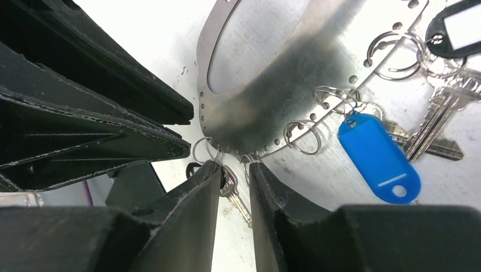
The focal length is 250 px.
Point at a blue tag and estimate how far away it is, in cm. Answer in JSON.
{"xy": [376, 155], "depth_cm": 12.0}
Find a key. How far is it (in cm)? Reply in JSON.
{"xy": [443, 148], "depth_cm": 10.8}
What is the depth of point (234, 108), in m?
0.17
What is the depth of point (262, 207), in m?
0.09
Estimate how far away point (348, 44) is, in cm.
12.8
